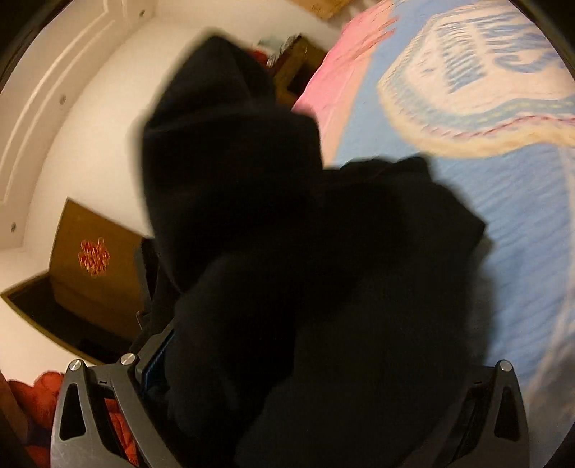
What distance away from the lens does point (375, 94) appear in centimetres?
27.8

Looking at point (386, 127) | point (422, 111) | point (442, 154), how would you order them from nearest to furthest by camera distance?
point (442, 154), point (422, 111), point (386, 127)

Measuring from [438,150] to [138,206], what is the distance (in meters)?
2.027

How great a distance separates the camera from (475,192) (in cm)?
11.1

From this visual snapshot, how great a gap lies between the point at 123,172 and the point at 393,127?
2075 millimetres

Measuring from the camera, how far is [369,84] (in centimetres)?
30.8

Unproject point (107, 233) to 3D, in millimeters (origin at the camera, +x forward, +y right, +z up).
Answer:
(1337, -1469, 118)

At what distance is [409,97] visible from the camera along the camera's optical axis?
0.665 feet

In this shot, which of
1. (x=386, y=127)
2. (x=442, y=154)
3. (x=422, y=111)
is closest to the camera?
(x=442, y=154)

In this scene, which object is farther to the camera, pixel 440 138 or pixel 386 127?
pixel 386 127

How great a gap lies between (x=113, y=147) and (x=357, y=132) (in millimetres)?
2136

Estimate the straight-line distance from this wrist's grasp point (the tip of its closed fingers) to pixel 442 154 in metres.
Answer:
0.175

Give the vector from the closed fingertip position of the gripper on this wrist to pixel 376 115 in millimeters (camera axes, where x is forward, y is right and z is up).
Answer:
(123, 121, 223)

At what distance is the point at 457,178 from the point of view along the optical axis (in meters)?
0.127

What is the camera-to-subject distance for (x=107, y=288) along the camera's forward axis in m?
1.231

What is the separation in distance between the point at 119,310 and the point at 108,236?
0.589 m

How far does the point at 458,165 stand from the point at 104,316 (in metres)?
1.918

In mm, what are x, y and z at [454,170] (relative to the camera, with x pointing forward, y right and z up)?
(131, 129, 61)

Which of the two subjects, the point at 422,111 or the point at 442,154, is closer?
the point at 442,154

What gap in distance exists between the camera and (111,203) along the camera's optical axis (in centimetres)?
144.2

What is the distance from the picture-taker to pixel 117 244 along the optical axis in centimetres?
137.4

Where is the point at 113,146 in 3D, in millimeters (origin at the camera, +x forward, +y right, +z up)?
(1367, -1588, 918)

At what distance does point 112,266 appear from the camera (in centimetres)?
130.1

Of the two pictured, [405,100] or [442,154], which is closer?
[442,154]

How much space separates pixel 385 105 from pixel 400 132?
0.272 feet
